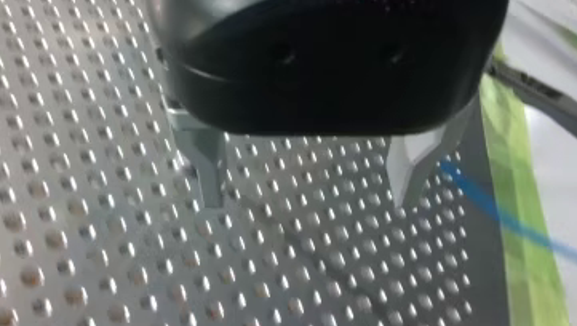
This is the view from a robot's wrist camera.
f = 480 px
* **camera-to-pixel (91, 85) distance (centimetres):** 29
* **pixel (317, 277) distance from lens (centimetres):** 27
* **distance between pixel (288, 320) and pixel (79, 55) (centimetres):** 20
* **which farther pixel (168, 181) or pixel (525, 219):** pixel (525, 219)
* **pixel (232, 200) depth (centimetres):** 28
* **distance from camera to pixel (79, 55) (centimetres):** 30
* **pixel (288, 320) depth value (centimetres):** 25
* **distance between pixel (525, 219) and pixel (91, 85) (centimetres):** 33
